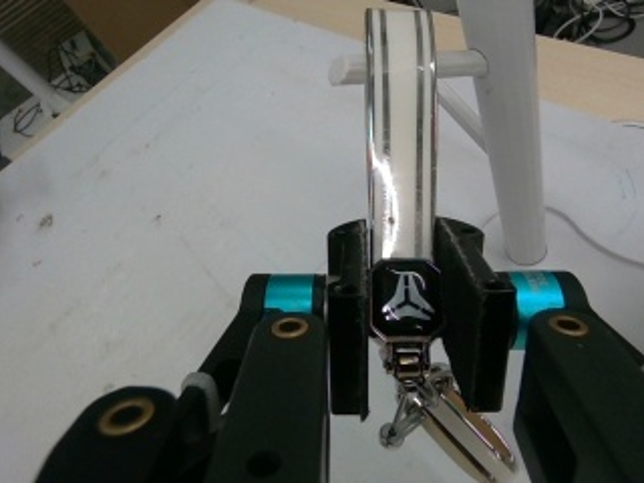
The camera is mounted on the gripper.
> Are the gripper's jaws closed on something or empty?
Closed on something
> Tell me the distance from the camera to the spot at pixel (x=230, y=353).
Around 8 centimeters
> Please determine whether the horizontal peg @ (x=463, y=63) is closer to the camera than the key strap @ (x=399, y=151). Yes or no?
No
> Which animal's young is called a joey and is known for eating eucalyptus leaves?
The koala is known for eating eucalyptus leaves, and its young is called a joey.
> In terms of distance to the camera, which is greater: the spot at pixel (x=71, y=67) or the spot at pixel (x=598, y=162)?
The spot at pixel (x=71, y=67)
> Can you tell me which is farther away, the spot at pixel (x=425, y=101) or the spot at pixel (x=443, y=188)?
The spot at pixel (x=443, y=188)
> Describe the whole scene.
A black gripper with teal bands holds a white strap with silvery edges and a black emblem, with metal hardware dangling below. The strap loops around a peg on a white post standing over a white surface. Cables and a wood-coloured edge can be seen in the background.
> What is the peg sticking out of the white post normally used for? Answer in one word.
Hanging
